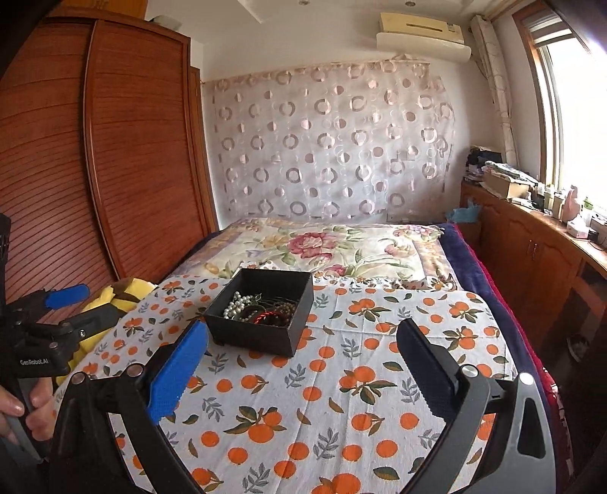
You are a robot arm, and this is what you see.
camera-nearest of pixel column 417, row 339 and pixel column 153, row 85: pixel column 417, row 339
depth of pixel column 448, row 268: 90.7 centimetres
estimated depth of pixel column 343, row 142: 186.9 centimetres
